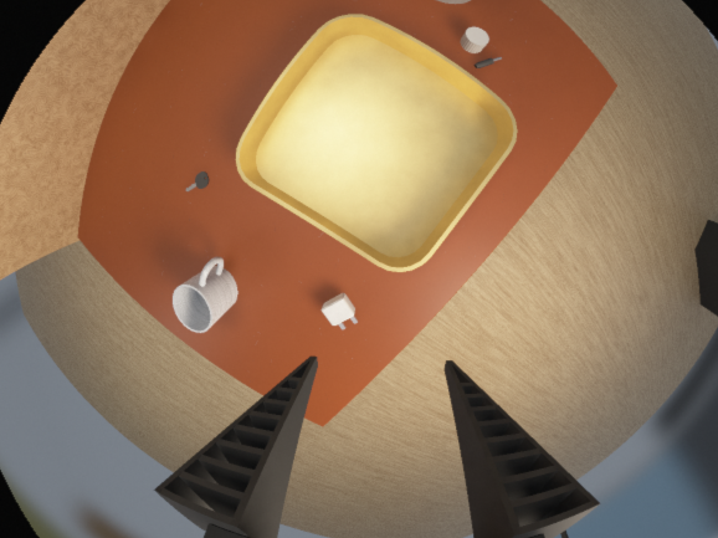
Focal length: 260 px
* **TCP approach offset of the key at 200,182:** 24 centimeters
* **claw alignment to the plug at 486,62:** right: 14 centimeters / up: 28 centimeters
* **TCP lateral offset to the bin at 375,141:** left: 1 centimeter
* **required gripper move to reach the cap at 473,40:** right: 12 centimeters / up: 31 centimeters / forward: 22 centimeters
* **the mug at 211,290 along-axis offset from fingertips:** 19 centimeters
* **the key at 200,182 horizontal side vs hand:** left
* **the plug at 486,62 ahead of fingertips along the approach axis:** 24 centimeters
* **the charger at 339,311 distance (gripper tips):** 26 centimeters
